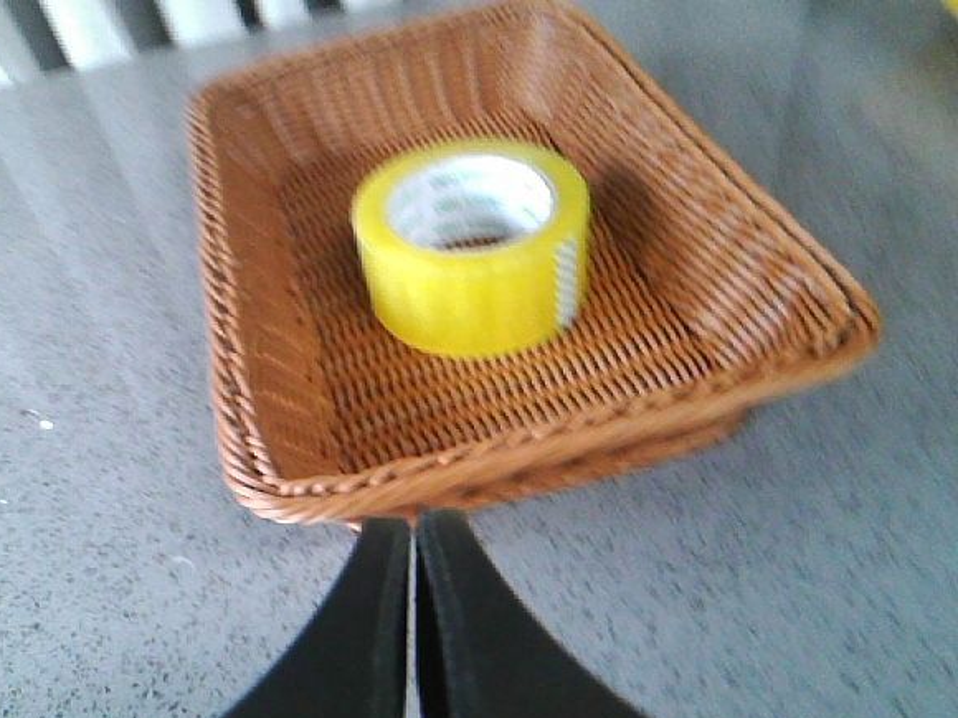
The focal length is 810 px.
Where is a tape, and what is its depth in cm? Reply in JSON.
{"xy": [471, 226], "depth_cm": 42.4}
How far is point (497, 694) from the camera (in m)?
0.066
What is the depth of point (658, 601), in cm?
29.0
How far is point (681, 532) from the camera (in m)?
0.308
